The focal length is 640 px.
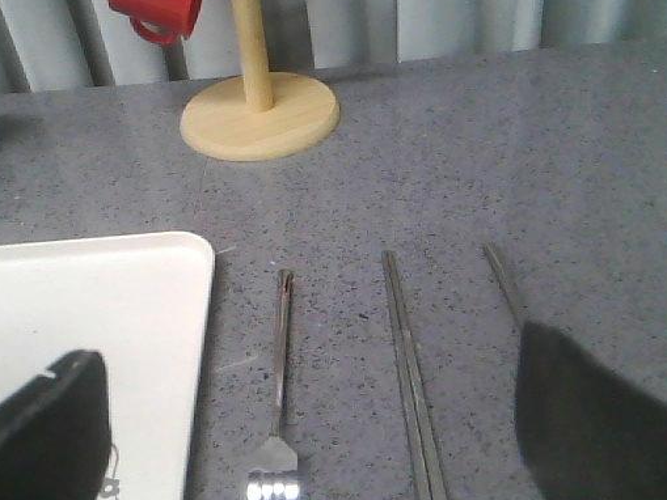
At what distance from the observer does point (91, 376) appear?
0.351 feet

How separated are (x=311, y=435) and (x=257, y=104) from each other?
339 mm

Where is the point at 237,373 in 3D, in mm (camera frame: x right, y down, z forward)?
(-56, 72, 378)

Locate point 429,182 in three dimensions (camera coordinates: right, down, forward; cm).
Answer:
(7.5, -5.3, 50.7)

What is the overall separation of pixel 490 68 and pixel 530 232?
10.00 inches

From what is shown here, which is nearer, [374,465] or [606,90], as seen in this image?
[374,465]

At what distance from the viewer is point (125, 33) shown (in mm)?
658

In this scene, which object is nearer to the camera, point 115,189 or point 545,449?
point 545,449

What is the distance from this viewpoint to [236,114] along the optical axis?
0.585m

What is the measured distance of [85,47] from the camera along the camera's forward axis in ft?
2.235

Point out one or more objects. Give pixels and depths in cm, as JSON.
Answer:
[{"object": "spoon handle", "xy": [502, 280], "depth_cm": 42.0}, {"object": "fork", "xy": [281, 389], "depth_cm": 36.6}]

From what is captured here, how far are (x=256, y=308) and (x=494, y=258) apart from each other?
0.529 feet

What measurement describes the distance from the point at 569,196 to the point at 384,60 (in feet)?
0.938

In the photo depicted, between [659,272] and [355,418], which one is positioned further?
[659,272]

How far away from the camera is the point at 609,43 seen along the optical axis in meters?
0.669

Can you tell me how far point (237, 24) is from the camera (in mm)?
544

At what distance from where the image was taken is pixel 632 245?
1.444ft

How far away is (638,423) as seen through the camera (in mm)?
86
